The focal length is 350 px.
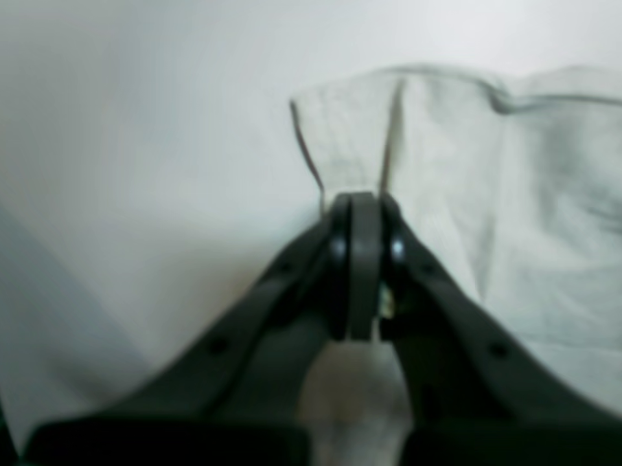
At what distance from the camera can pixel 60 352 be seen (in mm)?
225

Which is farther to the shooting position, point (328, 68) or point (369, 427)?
point (369, 427)

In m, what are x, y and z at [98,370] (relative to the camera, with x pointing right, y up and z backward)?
(-0.123, -0.081, -0.222)

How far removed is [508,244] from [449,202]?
2.9 centimetres

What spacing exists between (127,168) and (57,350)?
0.129 m

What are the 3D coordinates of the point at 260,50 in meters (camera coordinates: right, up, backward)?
(-0.018, 0.069, -0.138)

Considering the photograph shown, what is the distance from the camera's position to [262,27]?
135 millimetres

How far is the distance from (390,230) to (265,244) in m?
0.080

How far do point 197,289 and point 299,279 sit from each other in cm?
11.5

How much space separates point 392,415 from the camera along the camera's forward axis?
0.179 m

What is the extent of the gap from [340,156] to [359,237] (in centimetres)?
5.7

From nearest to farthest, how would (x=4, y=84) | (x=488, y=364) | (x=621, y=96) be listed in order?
1. (x=488, y=364)
2. (x=621, y=96)
3. (x=4, y=84)

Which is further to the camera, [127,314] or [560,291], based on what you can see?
[127,314]

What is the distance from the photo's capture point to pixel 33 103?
0.172 meters

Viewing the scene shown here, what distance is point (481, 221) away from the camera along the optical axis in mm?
133

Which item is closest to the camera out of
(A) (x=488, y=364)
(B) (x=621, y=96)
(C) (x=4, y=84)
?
(A) (x=488, y=364)

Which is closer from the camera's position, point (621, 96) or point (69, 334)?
point (621, 96)

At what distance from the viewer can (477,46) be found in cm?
11.7

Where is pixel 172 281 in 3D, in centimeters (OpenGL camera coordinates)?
(-6.8, -2.4, -18.6)

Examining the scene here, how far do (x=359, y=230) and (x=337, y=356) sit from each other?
0.102 meters

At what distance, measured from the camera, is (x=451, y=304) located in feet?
0.234

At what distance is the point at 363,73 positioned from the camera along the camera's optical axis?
0.131 metres

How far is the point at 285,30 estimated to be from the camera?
0.133 metres
